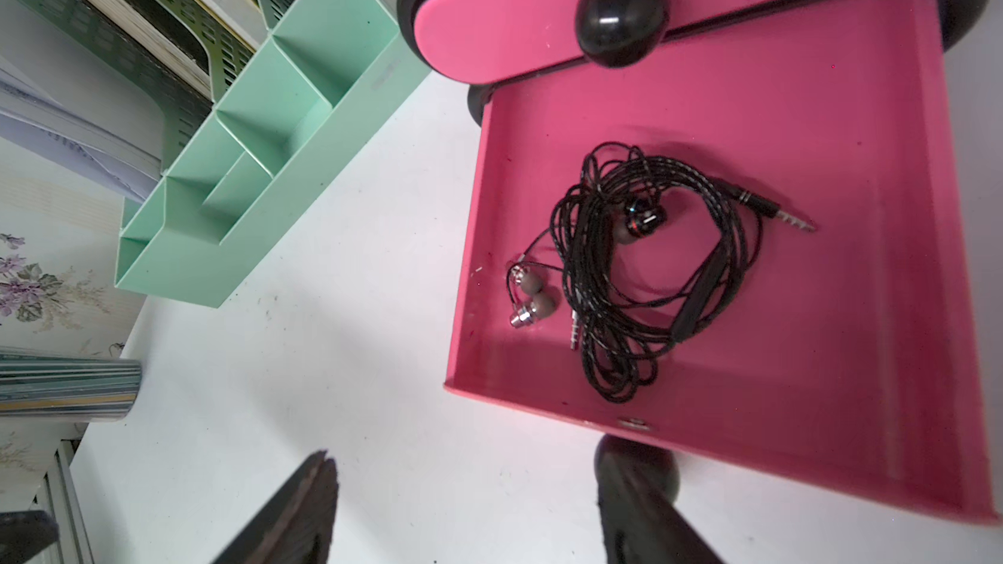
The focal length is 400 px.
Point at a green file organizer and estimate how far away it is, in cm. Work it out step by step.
Pixel: (333, 71)
Opposite edges: (148, 293), (384, 7)
Span in the image = √((384 - 148)² + (293 - 7)²) = 371 px
Actual span ≈ 32.8 cm
Depth = focal length · actual span / span in the image = 400 · 32.8 / 371 = 35.4 cm
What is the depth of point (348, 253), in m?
0.333
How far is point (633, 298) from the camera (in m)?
0.187
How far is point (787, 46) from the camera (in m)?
0.179
